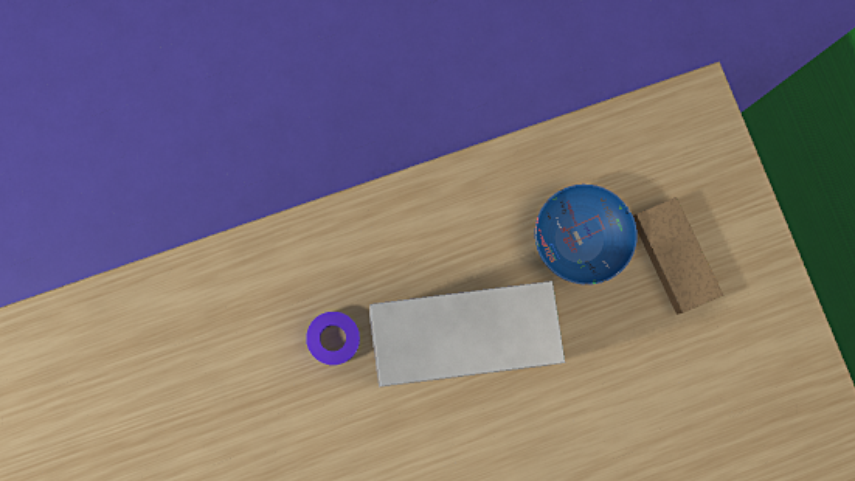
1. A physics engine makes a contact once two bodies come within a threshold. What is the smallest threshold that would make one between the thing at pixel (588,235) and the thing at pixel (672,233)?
about 12 millimetres
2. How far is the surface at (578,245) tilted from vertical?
about 90°
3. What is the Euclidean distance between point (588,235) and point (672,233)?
about 98 millimetres
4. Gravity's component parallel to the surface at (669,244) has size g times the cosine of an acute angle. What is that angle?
about 90°
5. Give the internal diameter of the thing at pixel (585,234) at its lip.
about 118 millimetres
